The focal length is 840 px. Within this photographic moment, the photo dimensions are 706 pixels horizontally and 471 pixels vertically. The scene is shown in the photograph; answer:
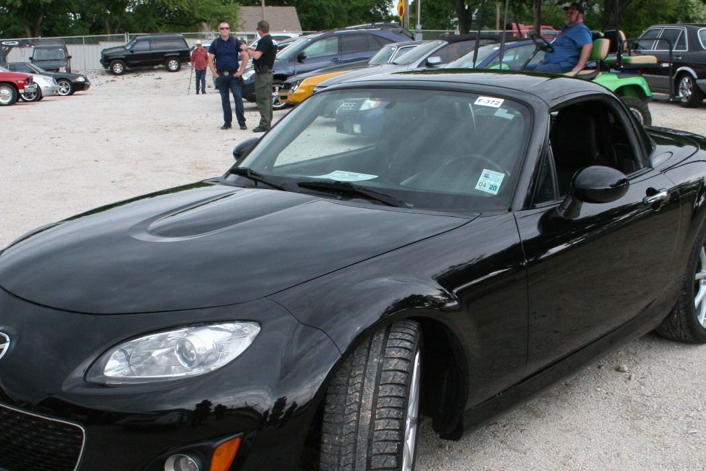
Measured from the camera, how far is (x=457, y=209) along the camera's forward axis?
314 centimetres

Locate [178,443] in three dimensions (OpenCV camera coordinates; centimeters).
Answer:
(-46, 55, 221)

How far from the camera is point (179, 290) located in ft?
8.20

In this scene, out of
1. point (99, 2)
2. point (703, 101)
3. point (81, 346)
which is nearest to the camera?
point (81, 346)

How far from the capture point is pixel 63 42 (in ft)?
143

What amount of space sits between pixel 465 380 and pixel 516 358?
297 mm

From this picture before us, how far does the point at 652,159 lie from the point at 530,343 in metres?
1.58

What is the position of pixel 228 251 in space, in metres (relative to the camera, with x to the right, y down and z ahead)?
(-0.41, 0.05, 2.74)

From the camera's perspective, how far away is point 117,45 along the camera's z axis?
4473 cm

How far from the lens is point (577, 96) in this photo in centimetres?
373

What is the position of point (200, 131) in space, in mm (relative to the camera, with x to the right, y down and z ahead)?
(-2677, -1814, 14808)

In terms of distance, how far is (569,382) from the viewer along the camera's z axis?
397 cm

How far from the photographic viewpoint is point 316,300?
8.02 ft

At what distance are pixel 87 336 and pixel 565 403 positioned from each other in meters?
2.21

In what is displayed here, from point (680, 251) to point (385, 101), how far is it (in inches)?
64.0

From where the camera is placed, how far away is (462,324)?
2735 millimetres

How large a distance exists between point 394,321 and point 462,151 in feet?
3.52

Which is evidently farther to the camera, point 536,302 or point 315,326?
point 536,302

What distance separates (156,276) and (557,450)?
1.72 metres

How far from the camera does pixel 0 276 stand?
9.53ft

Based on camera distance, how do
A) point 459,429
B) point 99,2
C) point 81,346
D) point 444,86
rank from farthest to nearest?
point 99,2 → point 444,86 → point 459,429 → point 81,346

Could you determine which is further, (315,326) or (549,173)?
(549,173)

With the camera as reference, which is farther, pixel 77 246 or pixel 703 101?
pixel 703 101
